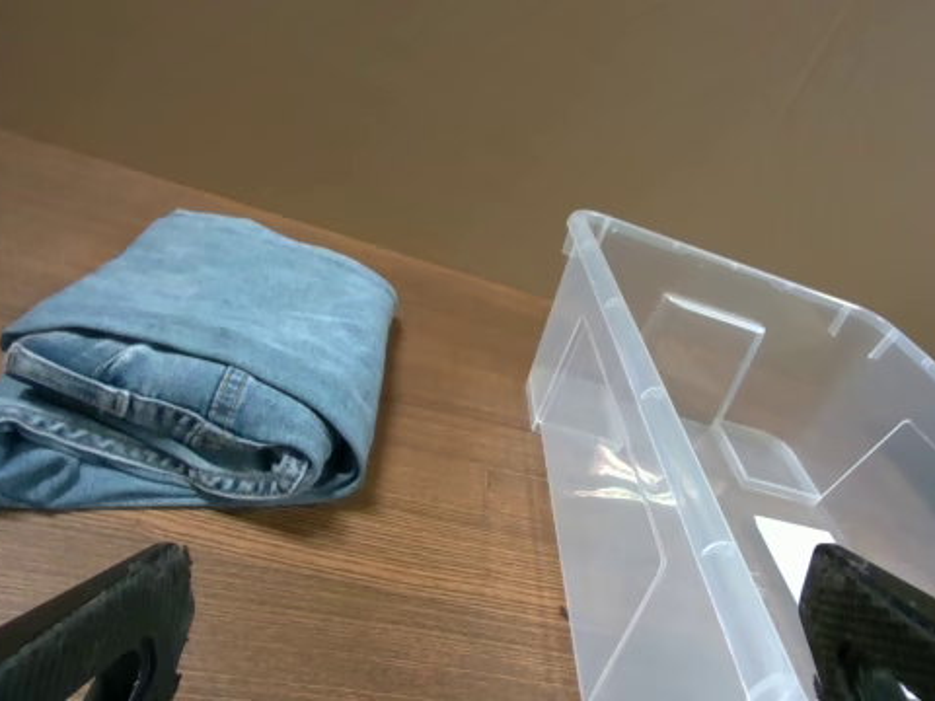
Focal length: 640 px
Tell me how far the end effector's fingertips are from the denim. No need to be exact.
Answer:
Around 236 millimeters
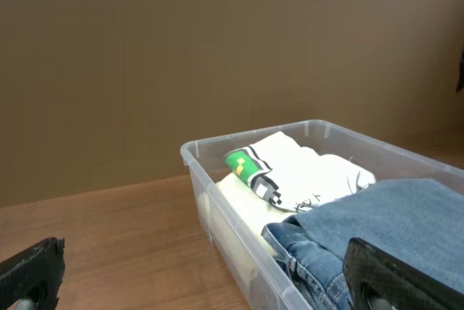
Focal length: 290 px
Tell me how far the end effector's fingertips are from the denim near (x=426, y=224). No need to be exact.
Answer:
Around 270 millimeters
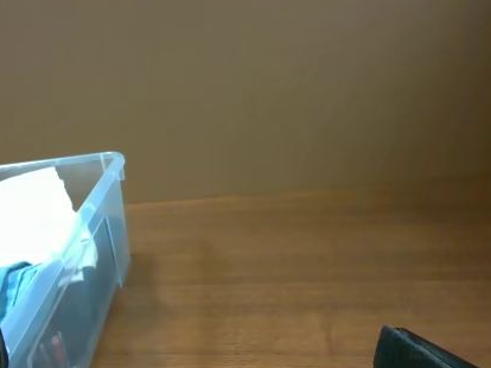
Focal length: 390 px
Tell me how far the end effector's fingertips are from the container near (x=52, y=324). No need to be exact.
Answer:
Around 199 millimeters
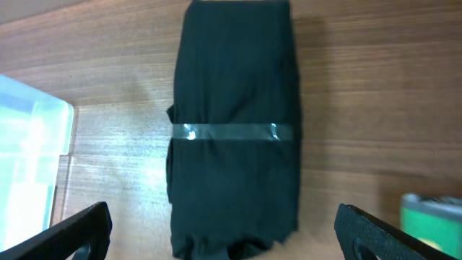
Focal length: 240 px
Tell me how far the end effector's fingertips are from the black garment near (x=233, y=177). No need to be exact.
Answer:
Around 87 millimeters
